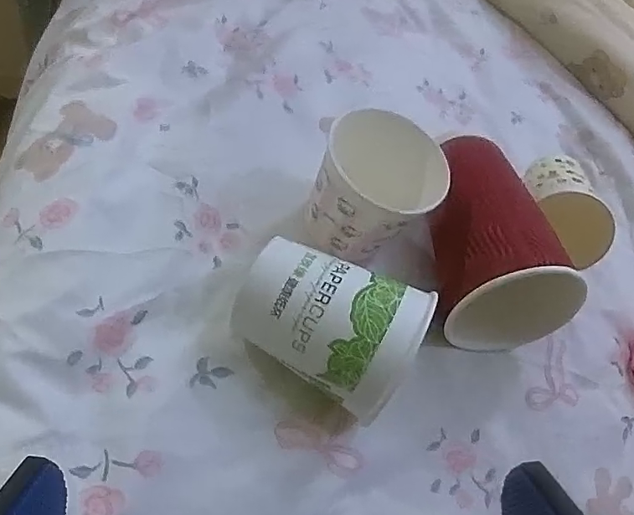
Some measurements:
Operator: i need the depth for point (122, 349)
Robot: It's 23.5 cm away.
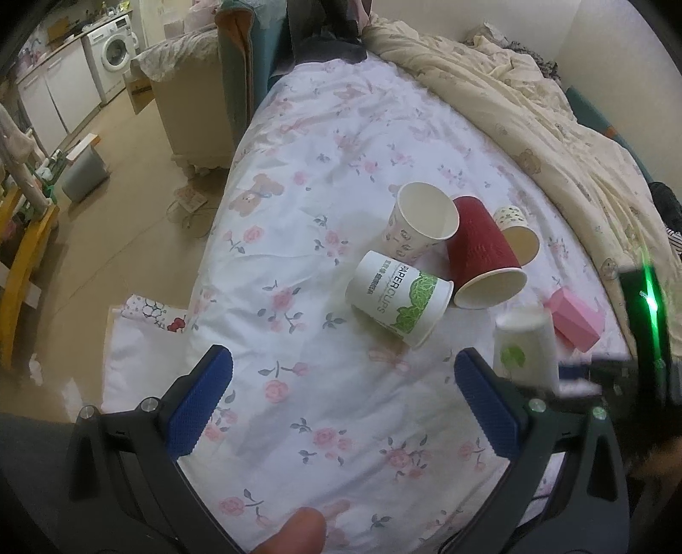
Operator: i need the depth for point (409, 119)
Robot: It's 43.5 cm away.
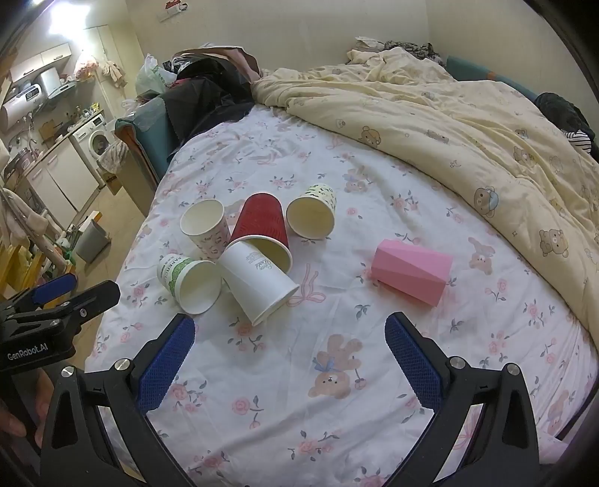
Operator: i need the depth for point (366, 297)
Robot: It's 27.4 cm away.
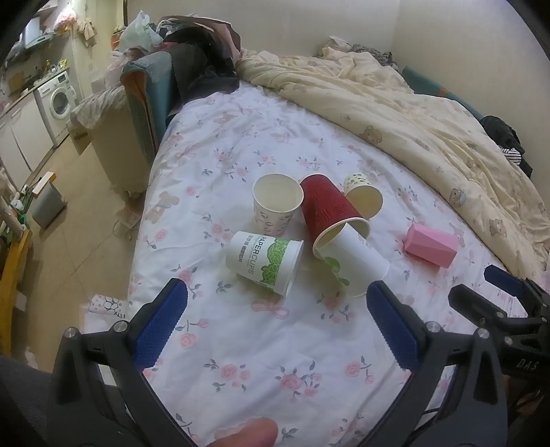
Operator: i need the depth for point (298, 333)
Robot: It's 23.4 cm away.
